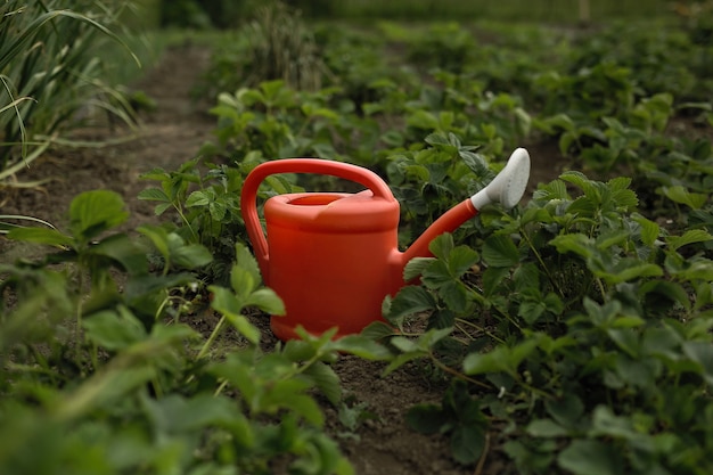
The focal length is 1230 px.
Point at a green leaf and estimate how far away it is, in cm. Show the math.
Pixel: (41, 236)
Endpoints: (8, 232), (73, 240)
Span in pixels = √((73 - 8)² + (240 - 232)²) = 65 px
True span ≈ 7.7 cm
Depth = focal length × true span / span in pixels = 1230 × 7.7 / 65 = 145.7 cm
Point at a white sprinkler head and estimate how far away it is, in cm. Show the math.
Pixel: (506, 182)
Endpoints: (480, 209), (529, 154)
Span in pixels = √((529 - 480)² + (209 - 154)²) = 74 px
True span ≈ 9.4 cm
Depth = focal length × true span / span in pixels = 1230 × 9.4 / 74 = 156.2 cm
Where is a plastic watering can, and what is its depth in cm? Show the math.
Pixel: (345, 242)
Endpoints: (261, 269), (525, 185)
Span in pixels = √((525 - 261)² + (269 - 185)²) = 277 px
True span ≈ 37.4 cm
Depth = focal length × true span / span in pixels = 1230 × 37.4 / 277 = 166.1 cm
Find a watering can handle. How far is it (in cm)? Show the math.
Pixel: (297, 168)
Endpoints: (242, 212), (367, 169)
Span in pixels = √((367 - 242)² + (212 - 169)²) = 132 px
True span ≈ 17.9 cm
Depth = focal length × true span / span in pixels = 1230 × 17.9 / 132 = 166.8 cm
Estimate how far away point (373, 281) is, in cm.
167.3
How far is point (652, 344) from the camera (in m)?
1.375
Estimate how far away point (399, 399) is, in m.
1.595
